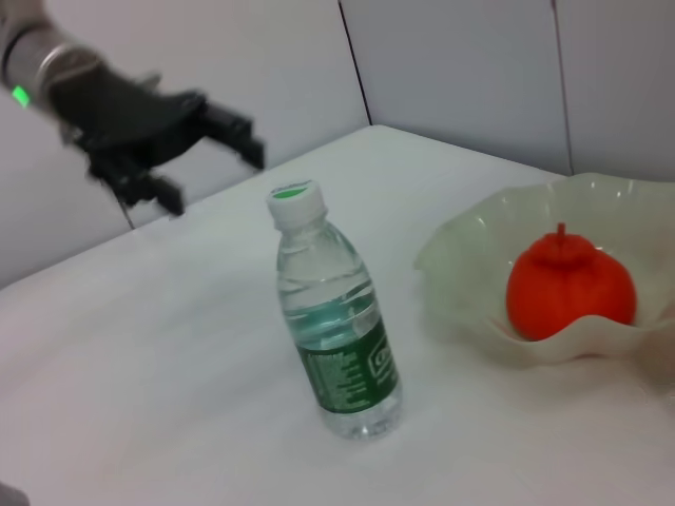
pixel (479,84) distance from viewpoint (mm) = 772
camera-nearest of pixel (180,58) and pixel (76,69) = pixel (76,69)
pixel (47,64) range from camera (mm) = 439
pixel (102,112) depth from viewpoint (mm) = 436
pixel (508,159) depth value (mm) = 792
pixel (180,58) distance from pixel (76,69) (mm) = 428
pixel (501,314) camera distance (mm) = 502
